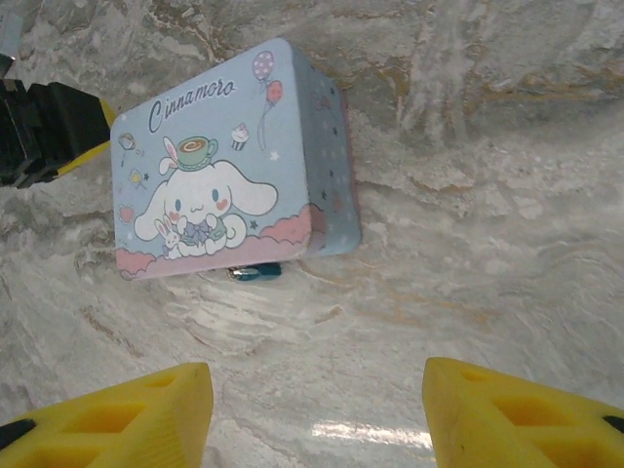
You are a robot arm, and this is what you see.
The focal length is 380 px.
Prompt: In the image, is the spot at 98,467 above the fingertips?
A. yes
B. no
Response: B. no

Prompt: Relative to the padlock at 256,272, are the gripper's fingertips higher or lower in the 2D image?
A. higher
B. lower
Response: B. lower

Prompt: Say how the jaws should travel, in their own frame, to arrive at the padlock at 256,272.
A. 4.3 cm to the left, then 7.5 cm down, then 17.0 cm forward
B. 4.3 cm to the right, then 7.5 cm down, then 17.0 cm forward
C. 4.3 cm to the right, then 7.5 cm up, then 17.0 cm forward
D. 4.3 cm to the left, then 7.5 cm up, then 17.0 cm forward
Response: A. 4.3 cm to the left, then 7.5 cm down, then 17.0 cm forward

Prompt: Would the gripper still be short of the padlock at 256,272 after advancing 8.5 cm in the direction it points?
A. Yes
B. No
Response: A. Yes

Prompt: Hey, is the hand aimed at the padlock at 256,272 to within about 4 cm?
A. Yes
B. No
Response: B. No

